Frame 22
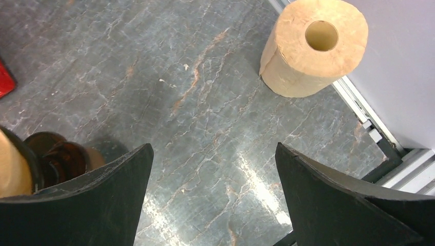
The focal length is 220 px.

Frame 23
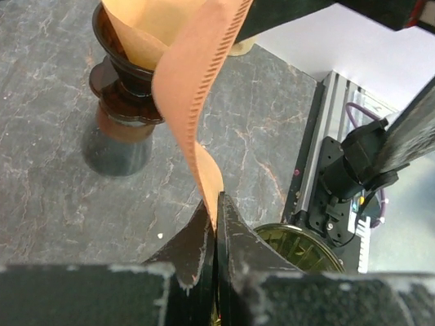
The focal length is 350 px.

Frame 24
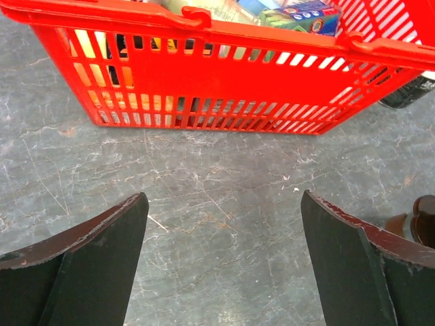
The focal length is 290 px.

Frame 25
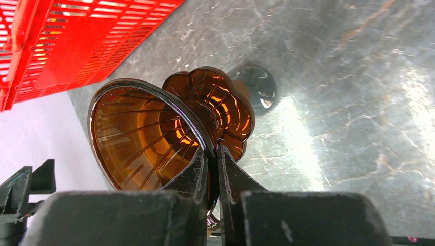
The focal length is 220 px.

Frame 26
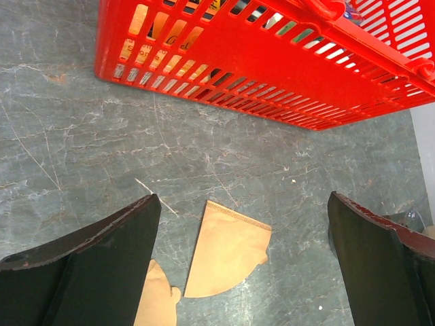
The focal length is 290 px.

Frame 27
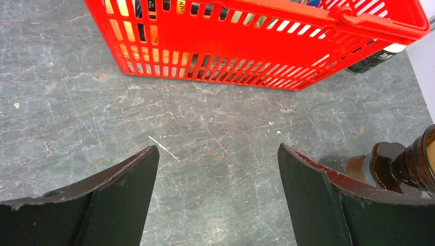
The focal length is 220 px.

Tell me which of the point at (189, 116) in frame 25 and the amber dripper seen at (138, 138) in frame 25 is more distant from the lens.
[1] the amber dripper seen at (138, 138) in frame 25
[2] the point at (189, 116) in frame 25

1

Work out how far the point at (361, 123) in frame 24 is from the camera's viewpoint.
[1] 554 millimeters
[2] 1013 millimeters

1

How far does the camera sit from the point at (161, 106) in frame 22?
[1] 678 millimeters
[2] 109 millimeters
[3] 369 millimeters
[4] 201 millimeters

3

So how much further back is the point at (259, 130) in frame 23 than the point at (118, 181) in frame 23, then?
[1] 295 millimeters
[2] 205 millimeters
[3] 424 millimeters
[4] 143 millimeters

4

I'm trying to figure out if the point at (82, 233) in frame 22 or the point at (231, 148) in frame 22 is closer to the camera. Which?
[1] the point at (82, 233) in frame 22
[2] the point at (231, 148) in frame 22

1

